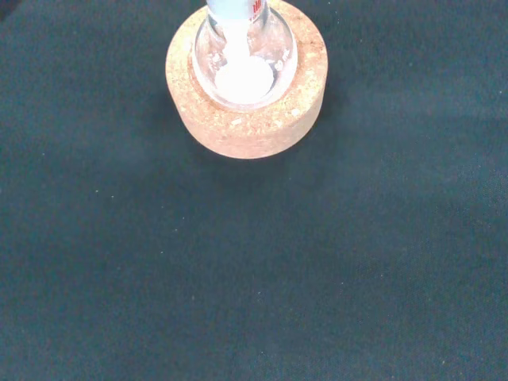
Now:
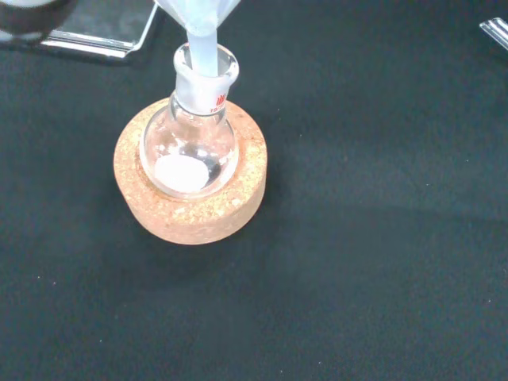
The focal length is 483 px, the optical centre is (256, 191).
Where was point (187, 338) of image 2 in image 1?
[246, 250]
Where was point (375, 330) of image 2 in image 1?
[440, 244]
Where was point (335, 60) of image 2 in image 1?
out of view
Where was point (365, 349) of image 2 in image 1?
[429, 263]
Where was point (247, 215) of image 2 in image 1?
[306, 126]
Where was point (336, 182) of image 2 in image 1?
[400, 91]
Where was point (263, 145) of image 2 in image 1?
[323, 50]
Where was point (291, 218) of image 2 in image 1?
[351, 130]
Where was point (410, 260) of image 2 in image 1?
[480, 173]
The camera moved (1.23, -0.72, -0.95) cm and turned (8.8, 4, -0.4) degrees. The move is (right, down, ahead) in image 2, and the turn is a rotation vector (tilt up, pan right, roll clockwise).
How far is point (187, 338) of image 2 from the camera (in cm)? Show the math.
In image 1: (246, 250)
Lens distortion: small
Without the rotation = (246, 250) rotated by (-8.8, -4, 0.4) degrees = (211, 328)
Disparity in x = 211 − 187 = 24 px
Pixels from centre = 211 − 256 = -45 px
Depth = (focal length × move right − pixels from centre × move ahead) ÷ disparity = (483 × 1.23 − (-45) × (-0.95)) ÷ 24 = (594.09 − 42.75) ÷ 24 = 551.34 ÷ 24 = 23.0 cm
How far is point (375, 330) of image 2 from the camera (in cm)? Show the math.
In image 1: (440, 244)
Lens distortion: small
Without the rotation = (440, 244) rotated by (-8.8, -4, 0.4) degrees = (406, 320)
Disparity in x = 406 − 375 = 31 px
Pixels from centre = 406 − 256 = 150 px
Depth = (focal length × move right − pixels from centre × move ahead) ÷ disparity = (483 × 1.23 − 150 × (-0.95)) ÷ 31 = (594.09 − (-142.5)) ÷ 31 = 736.59 ÷ 31 = 23.8 cm
